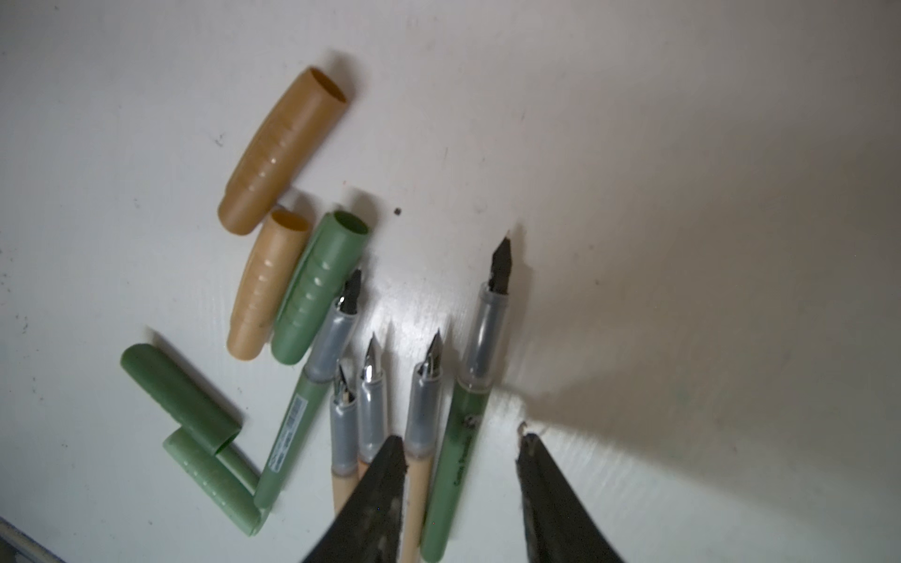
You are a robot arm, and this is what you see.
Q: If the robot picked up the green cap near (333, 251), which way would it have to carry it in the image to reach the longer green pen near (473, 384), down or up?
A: down
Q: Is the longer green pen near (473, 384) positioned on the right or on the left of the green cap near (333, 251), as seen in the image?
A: right
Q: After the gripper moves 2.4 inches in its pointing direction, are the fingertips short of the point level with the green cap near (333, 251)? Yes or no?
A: no
